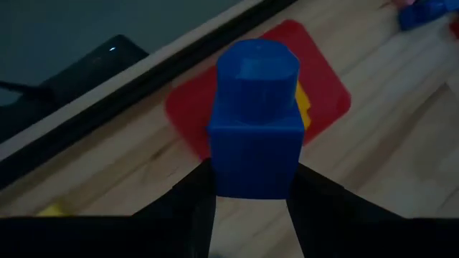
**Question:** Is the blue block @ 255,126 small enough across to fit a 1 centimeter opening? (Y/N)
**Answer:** N

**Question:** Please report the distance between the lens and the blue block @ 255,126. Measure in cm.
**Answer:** 7.5

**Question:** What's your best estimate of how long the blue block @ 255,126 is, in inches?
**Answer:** 2.4

